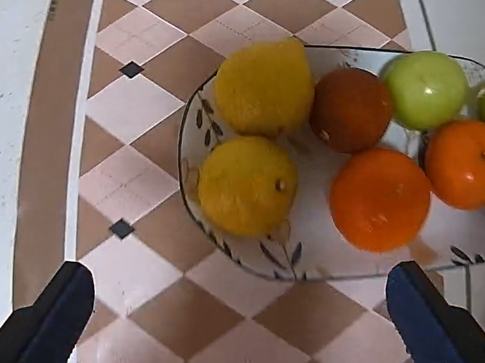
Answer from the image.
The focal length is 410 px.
If the yellow lemon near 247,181 and the big orange near 380,193 got mixed up and traded places, where would the yellow lemon sit relative to the big orange near 380,193 afterward, left or right? Return JSON.
=> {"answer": "right"}
A horizontal scan of the image sees the yellow lemon before the big orange near 380,193. At which edge, left or right, does the scan finish? Return JSON.
=> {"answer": "right"}
